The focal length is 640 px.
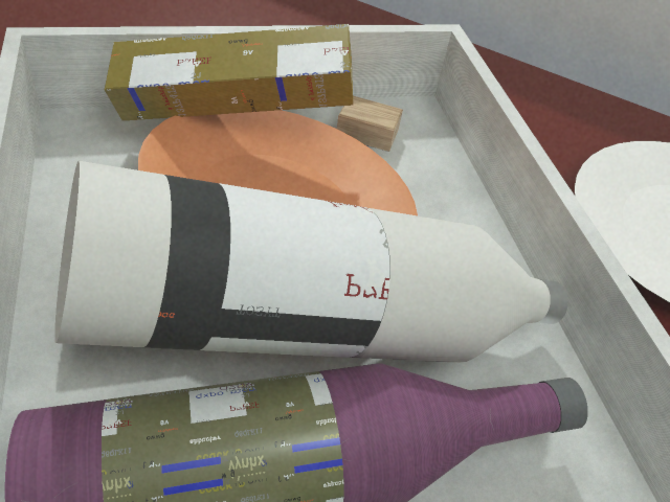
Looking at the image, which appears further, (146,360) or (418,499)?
(146,360)

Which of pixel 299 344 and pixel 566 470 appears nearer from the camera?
pixel 299 344

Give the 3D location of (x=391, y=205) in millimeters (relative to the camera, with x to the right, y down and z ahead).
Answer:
(45, -37, 519)

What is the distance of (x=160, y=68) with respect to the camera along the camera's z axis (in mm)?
490

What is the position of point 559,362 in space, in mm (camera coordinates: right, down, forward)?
(157, 78, 448)

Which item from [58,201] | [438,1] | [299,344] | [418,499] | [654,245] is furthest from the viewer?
[438,1]

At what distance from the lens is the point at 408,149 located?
593mm

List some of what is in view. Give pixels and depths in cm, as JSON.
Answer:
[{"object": "block", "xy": [371, 122], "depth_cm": 57.1}, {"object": "bottle", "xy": [276, 438], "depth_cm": 30.7}, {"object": "box", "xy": [231, 72], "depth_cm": 48.1}]

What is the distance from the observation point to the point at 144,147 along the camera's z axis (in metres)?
0.468

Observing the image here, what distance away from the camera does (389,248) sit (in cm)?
34.1

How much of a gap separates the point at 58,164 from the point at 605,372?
445 mm

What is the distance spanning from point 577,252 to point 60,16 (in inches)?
22.83

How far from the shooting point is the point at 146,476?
0.291 metres

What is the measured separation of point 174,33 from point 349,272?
329 mm

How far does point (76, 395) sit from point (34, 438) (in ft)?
0.327

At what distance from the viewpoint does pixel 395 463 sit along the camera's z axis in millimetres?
317

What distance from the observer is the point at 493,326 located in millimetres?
370

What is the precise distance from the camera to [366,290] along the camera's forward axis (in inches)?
13.00
